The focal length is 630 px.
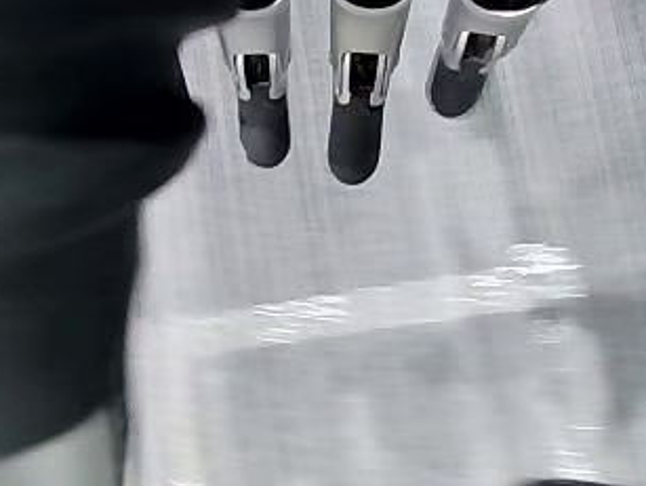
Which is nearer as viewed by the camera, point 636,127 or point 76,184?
point 76,184

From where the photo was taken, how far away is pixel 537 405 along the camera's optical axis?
540mm

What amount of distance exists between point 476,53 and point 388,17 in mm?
25

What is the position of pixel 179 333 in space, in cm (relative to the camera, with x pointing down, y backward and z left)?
(9.4, -66.7, 15.0)

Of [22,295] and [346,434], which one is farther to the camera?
[346,434]

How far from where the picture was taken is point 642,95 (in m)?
0.51

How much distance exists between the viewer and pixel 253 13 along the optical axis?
0.11 m

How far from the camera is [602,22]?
1.701ft

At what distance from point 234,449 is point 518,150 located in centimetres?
39.4

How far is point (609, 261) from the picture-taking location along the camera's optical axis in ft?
1.70

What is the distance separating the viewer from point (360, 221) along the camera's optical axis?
1.940ft

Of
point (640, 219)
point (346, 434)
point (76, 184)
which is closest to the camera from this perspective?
point (76, 184)

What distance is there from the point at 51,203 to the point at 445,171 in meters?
0.53

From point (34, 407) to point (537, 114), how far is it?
538 mm

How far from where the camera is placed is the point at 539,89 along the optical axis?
1.759 ft

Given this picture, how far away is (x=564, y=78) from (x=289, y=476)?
440 millimetres

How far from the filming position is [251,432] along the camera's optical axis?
0.64 m

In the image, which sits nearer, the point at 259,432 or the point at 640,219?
the point at 640,219

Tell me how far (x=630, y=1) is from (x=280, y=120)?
18.42 inches

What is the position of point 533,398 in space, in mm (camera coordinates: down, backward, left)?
(128, -541, -173)

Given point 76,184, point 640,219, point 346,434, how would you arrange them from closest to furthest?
1. point 76,184
2. point 640,219
3. point 346,434

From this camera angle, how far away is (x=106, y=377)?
0.06 meters

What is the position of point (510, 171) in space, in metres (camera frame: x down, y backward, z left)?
(-0.061, -0.544, -0.160)
